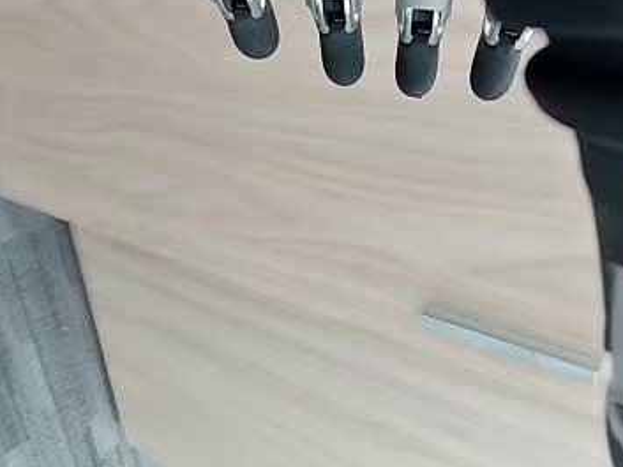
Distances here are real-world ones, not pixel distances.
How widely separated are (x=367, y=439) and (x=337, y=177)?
248mm

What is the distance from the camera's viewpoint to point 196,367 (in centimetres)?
65.4

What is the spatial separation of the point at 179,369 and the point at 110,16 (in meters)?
0.392

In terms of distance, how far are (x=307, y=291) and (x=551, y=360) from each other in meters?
0.215

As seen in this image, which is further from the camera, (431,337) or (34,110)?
(34,110)

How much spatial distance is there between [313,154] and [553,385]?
0.245m

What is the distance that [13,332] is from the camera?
0.753 m

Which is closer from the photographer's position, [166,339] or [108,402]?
[166,339]

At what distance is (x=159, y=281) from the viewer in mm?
641

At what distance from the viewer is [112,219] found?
0.648 meters

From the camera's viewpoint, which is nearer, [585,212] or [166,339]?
[585,212]

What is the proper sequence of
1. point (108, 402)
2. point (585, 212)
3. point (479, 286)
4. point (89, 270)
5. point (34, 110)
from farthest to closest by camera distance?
1. point (108, 402)
2. point (89, 270)
3. point (34, 110)
4. point (479, 286)
5. point (585, 212)

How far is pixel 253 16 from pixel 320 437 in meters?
0.475

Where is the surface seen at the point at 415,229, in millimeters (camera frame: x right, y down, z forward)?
(77, -3, 398)

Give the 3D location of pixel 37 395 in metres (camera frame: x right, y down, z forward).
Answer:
(-0.360, 0.216, 0.796)

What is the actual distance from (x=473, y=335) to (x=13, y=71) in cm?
56.8

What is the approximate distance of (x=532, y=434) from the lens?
1.284 ft

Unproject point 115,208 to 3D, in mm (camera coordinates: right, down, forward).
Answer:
(-212, -28, 637)

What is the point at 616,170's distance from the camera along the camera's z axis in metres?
0.057

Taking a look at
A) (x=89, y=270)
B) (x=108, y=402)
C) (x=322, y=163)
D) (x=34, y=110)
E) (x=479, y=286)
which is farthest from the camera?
(x=108, y=402)

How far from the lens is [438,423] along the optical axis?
1.469ft

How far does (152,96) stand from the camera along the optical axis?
526mm

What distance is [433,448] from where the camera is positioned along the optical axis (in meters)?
0.459
